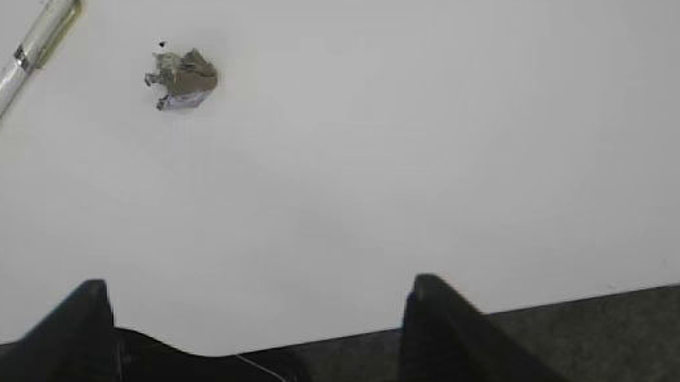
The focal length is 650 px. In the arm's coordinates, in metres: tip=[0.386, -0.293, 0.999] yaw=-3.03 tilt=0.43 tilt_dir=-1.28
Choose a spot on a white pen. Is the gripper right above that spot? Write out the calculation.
White pen: at (62, 9)
Going straight down, the gripper lands at: (281, 203)
Error right in the picture ≈ -0.120 m
Error up in the picture ≈ 0.107 m
Picture right, in the arm's axes = (cos(yaw), sin(yaw)) = (cos(-3.03), sin(-3.03)) = (-0.994, -0.111)
Picture up, in the arm's axes = (-sin(yaw), cos(yaw)) = (0.111, -0.994)
Move = error right * picture right + error up * picture up = -0.120 * (-0.994, -0.111) + 0.107 * (0.111, -0.994) = (0.131, -0.093) m
Goal = tip + move = (0.386, -0.293) + (0.131, -0.093) = (0.517, -0.386) m
Distance to move = sqrt(0.131^2 + (-0.093)^2) = 0.161 m
Lined up (within 0.02 m)? 0.161 >= 0.02, so no
